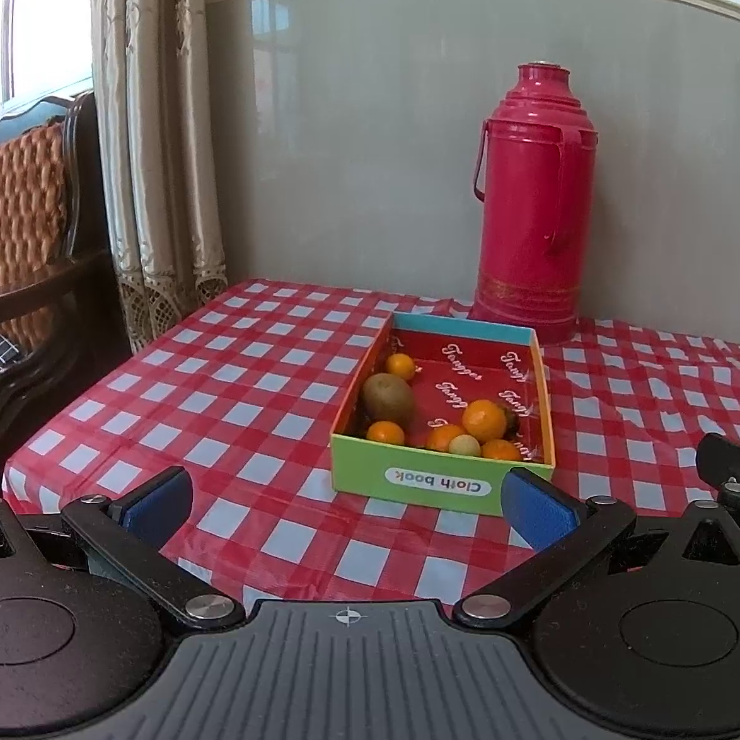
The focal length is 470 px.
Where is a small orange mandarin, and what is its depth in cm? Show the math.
Position in the image: (483, 421)
Edges: (469, 404), (501, 437)
Size in pixels = sqrt((501 - 469)**2 + (437 - 404)**2) = 46 px
Actual size ~ 3.9 cm
Distance = focal length * actual size / size in pixels = 470 * 3.9 / 46 = 39.8 cm
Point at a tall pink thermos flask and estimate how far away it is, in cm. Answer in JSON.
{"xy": [539, 136], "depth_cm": 46.9}
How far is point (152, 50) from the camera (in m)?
0.595
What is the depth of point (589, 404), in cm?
46.8
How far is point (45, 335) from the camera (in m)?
0.816
